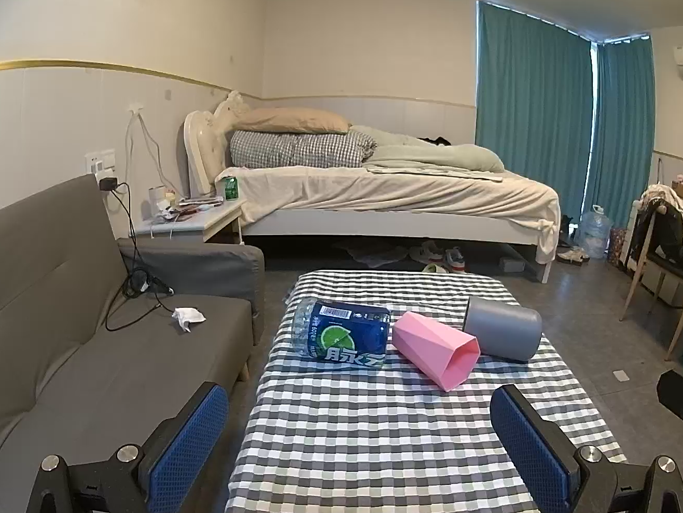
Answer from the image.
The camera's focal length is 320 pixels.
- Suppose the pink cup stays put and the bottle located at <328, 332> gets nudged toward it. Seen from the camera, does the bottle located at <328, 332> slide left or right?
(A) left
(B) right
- B
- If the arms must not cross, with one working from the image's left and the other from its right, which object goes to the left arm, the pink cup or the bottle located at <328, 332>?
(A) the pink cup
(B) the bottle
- B
